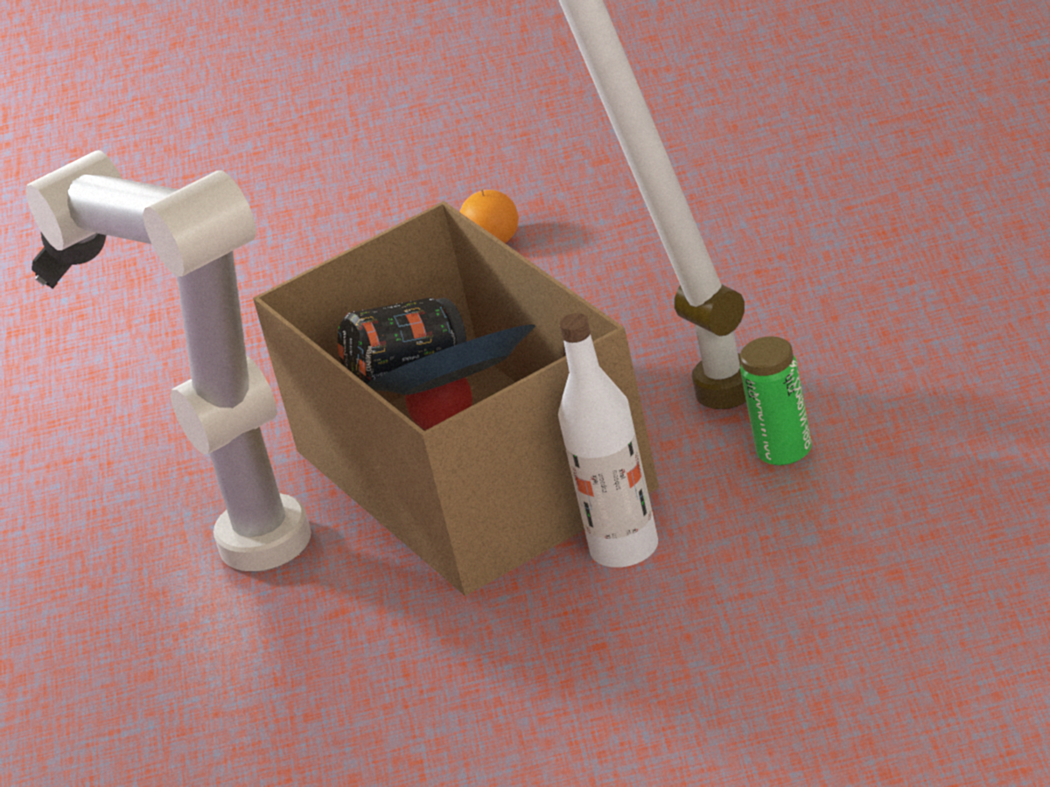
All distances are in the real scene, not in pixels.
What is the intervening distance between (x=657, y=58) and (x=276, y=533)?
1.08 metres

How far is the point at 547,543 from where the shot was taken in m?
3.77

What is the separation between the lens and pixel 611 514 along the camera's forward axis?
3.68 m

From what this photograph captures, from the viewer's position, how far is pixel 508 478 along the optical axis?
3.70 m

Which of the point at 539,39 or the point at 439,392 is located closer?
the point at 439,392

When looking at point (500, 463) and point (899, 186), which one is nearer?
point (500, 463)

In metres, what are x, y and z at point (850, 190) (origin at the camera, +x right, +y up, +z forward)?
(0.402, 0.251, 4.243)

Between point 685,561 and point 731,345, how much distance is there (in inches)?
12.02

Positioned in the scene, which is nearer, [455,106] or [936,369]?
[936,369]

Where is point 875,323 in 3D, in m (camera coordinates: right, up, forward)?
(0.408, 0.082, 4.001)

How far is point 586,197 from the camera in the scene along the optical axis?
4.35 meters

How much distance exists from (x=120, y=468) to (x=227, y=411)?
0.37 meters

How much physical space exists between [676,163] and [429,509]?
0.84 m

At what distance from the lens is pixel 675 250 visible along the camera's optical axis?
3.80m

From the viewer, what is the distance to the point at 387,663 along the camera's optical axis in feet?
12.03

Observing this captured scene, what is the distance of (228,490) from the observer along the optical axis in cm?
380.5

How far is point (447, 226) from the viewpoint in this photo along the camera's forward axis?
3995 millimetres
